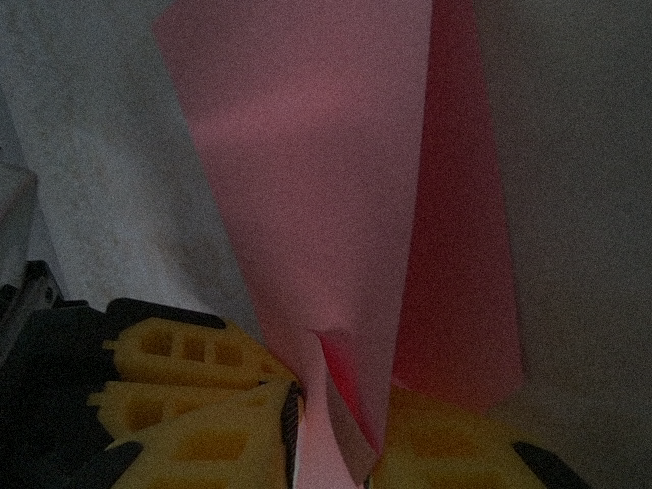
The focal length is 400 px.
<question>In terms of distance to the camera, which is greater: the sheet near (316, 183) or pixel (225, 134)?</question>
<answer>Pixel (225, 134).</answer>
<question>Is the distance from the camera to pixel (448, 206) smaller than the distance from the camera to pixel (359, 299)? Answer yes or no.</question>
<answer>Yes.</answer>
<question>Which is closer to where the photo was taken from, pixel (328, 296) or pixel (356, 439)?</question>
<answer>Pixel (356, 439).</answer>
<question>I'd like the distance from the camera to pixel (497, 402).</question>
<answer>Around 8.2 centimetres.</answer>
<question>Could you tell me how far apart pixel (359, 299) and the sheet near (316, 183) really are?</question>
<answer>Around 3.1 centimetres.</answer>
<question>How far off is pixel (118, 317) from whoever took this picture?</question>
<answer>Around 13.1 centimetres.</answer>
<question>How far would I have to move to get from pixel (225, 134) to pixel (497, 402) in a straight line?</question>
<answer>Around 10.8 centimetres.</answer>
